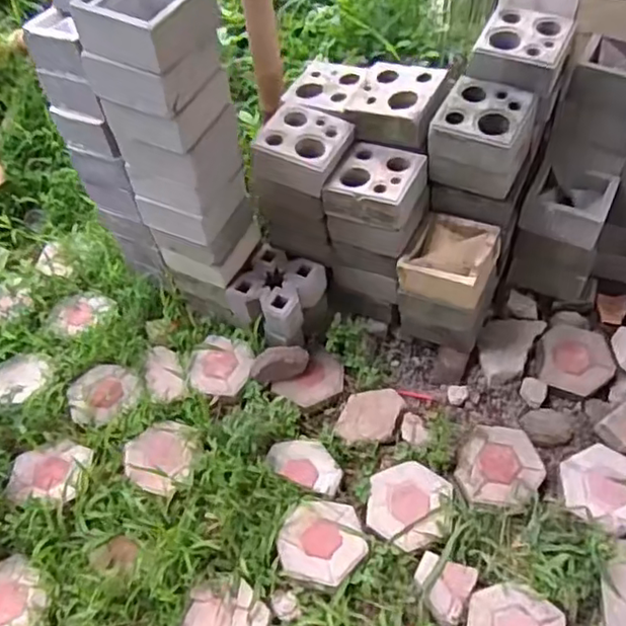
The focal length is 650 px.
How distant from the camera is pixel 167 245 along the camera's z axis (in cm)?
165.9

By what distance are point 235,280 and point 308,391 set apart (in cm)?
36.1

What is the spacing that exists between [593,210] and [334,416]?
33.37 inches

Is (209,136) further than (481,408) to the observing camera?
No

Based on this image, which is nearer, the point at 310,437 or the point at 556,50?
the point at 556,50

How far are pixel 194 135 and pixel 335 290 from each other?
24.83 inches

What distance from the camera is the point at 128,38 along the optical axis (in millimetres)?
1188

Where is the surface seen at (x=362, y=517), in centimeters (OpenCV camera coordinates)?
(11.8, 48.9, 154.7)

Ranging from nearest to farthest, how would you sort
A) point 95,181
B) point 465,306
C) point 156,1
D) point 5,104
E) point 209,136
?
point 156,1, point 209,136, point 465,306, point 95,181, point 5,104

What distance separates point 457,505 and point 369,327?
1.855 feet

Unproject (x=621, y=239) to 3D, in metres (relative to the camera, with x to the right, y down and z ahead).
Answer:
(0.809, -0.193, 1.692)

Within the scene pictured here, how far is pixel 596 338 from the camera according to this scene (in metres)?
1.719

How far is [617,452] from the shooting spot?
1556mm

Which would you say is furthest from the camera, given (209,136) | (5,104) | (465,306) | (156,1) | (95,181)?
(5,104)

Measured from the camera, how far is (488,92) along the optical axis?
5.004 ft

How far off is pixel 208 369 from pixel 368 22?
140.2 cm

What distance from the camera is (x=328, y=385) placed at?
1.755 m

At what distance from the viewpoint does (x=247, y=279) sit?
5.740ft

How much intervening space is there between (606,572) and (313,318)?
3.096 feet

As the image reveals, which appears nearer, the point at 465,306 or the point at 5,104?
the point at 465,306

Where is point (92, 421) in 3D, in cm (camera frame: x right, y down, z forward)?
(-56.8, 28.1, 166.3)

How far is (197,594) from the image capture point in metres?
1.410

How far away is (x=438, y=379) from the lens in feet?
5.748
